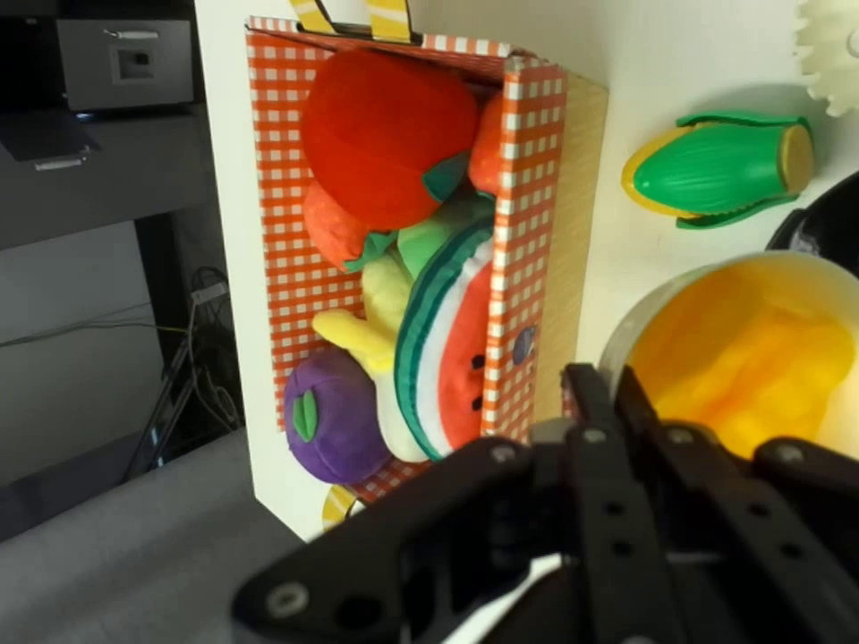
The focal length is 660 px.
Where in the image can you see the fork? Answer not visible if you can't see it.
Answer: not visible
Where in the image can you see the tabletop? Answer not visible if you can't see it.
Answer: column 685, row 63
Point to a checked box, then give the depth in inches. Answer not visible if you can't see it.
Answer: column 529, row 233, 11.2 inches
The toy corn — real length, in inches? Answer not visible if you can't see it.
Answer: ~3.0 inches
